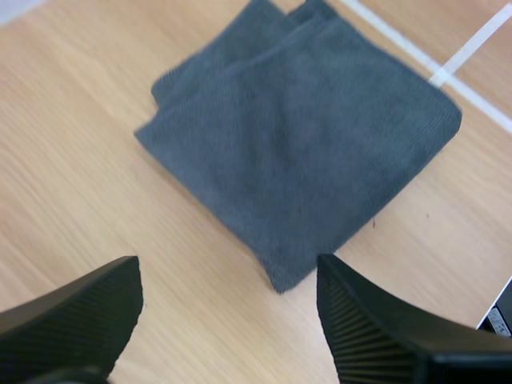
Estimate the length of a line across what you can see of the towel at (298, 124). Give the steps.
True size ≈ 18.9 cm
Endpoints: (217, 37), (378, 211)
Apparent size = √((378 - 217)² + (211 - 37)²) = 237 px
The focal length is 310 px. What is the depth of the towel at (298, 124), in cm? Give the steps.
Distance = focal length × true size / apparent size = 310 × 18.9 / 237 = 24.7 cm
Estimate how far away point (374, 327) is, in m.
0.066
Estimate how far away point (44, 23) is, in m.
0.276
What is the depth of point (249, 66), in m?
0.243
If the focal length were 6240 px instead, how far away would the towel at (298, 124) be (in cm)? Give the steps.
Distance = focal length × true size / apparent size = 6240 × 18.9 / 237 = 497.6 cm
